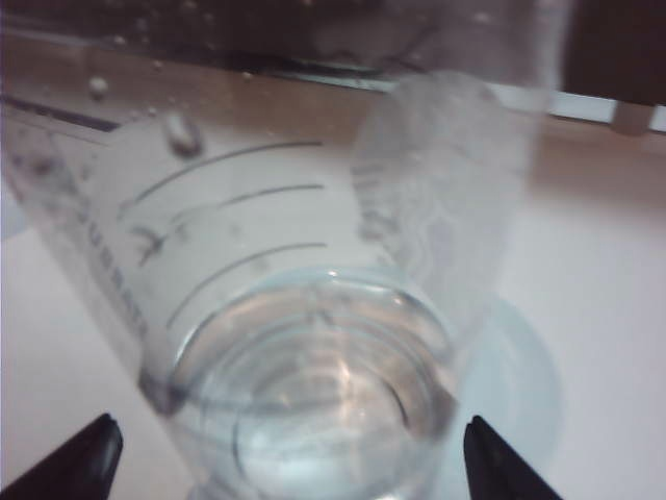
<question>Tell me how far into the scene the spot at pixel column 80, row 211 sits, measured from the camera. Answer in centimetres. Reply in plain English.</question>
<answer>The spot at pixel column 80, row 211 is at a depth of 26.6 centimetres.</answer>
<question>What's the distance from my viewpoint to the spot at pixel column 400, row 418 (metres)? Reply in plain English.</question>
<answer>From the viewpoint of this photo, the spot at pixel column 400, row 418 is 0.157 metres away.</answer>
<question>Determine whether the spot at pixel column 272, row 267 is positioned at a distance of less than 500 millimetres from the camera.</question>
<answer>Yes.</answer>
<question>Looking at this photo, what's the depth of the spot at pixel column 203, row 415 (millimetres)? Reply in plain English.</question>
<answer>The spot at pixel column 203, row 415 is at a depth of 161 millimetres.</answer>
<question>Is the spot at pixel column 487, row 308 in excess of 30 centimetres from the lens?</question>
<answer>No.</answer>
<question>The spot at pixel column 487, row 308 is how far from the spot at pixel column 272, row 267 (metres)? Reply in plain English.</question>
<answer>The real-world distance between the spot at pixel column 272, row 267 and the spot at pixel column 487, row 308 is approximately 0.098 metres.</answer>
